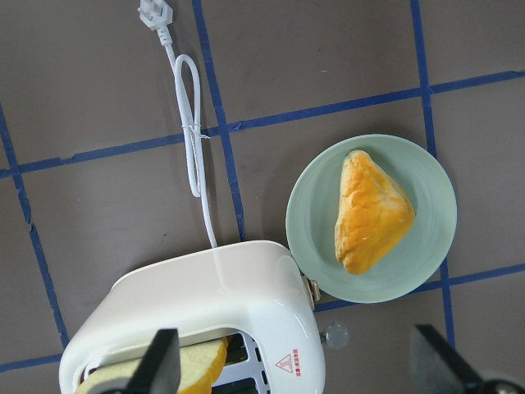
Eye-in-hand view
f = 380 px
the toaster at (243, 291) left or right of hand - left
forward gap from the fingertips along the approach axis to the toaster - 16.1cm
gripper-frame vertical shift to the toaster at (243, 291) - down by 3.7cm
